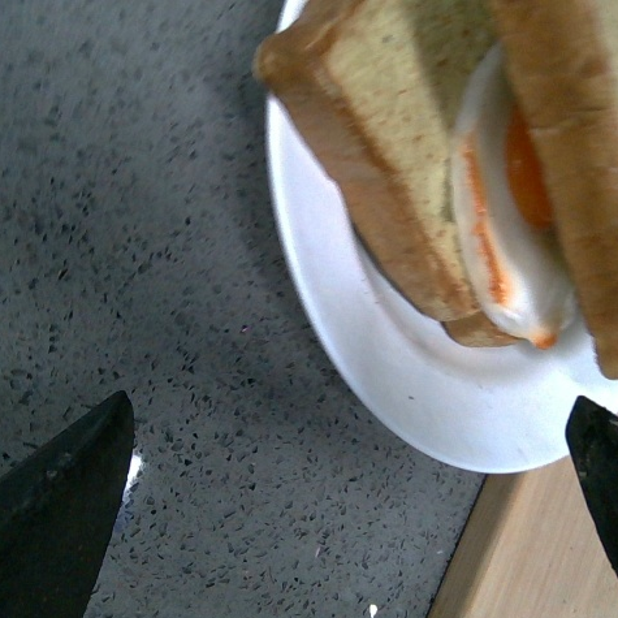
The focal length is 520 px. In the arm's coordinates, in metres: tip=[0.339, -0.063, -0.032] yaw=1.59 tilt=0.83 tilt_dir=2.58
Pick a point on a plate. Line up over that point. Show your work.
Plate: at (485, 410)
Spot straight below the gripper: (222, 404)
Error right in the image ~ 0.087 m
Error up in the image ~ -0.001 m
Image right, in the arm's axes = (cos(yaw), sin(yaw)) = (cos(1.59), sin(1.59)) = (-0.019, 1.000)
Image up, in the arm's axes = (-sin(yaw), cos(yaw)) = (-1.000, -0.019)
Move = error right * image right + error up * image up = 0.087 * (-0.019, 1.000) + (-0.001) * (-1.000, -0.019) = (-0.001, 0.087) m
Target = tip + move = (0.339, -0.063) + (-0.001, 0.087) = (0.338, 0.024) m
Length of the move = sqrt((-0.001)**2 + 0.087**2) = 0.087 m
Lined up to begin with (within 0.02 m)? 0.087 >= 0.02, so no
